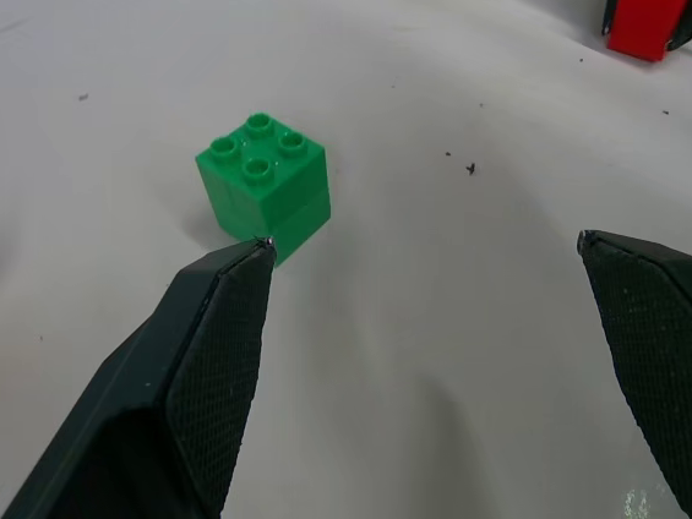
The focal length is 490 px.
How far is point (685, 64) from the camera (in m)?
0.280
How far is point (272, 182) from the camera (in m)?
0.163
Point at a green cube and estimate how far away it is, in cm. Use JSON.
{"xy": [265, 176], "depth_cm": 16.0}
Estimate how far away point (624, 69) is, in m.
0.276
